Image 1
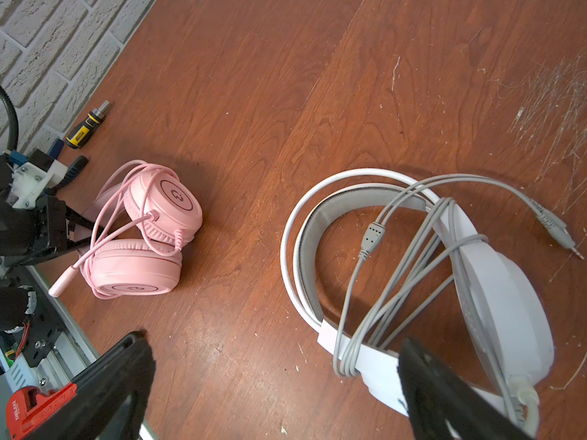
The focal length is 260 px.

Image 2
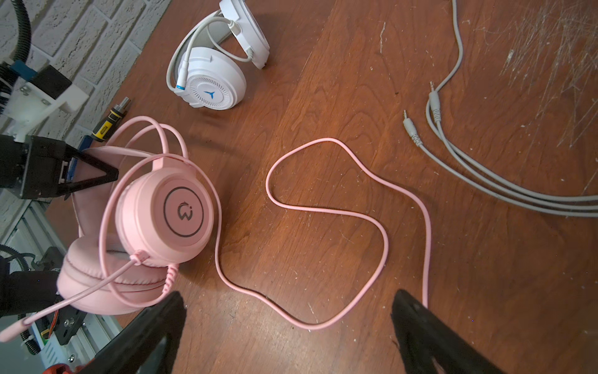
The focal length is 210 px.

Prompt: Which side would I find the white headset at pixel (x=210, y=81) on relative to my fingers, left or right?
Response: left

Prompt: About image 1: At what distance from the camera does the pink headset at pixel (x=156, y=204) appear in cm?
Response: 30.1

